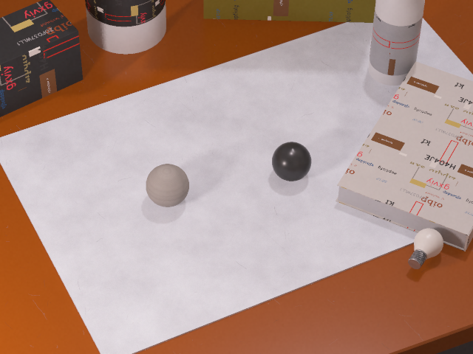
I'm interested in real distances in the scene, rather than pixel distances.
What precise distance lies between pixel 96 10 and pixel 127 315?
375 mm

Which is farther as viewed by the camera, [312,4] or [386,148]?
[312,4]

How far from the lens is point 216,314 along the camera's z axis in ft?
4.242

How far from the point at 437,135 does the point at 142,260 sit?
33.0cm

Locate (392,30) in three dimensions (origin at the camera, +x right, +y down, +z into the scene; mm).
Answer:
(161, -152, 1444)

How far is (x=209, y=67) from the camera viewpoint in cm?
152.0

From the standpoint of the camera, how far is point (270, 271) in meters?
1.328

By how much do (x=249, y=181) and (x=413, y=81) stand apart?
0.213 m

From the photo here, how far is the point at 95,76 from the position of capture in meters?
1.508

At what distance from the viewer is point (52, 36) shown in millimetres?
1443

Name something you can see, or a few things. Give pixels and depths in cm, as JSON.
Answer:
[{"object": "book", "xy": [419, 158], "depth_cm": 139.6}, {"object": "ball", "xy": [291, 161], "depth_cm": 137.7}]

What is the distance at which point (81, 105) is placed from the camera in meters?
1.478

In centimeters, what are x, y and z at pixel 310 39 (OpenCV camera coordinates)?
(8.2, -15.3, 154.9)

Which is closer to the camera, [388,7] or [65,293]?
[65,293]

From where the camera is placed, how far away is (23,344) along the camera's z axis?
50.01 inches

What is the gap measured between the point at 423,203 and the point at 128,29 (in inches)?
15.04

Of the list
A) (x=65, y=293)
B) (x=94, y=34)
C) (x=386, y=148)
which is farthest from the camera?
(x=94, y=34)

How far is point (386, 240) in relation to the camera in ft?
4.448
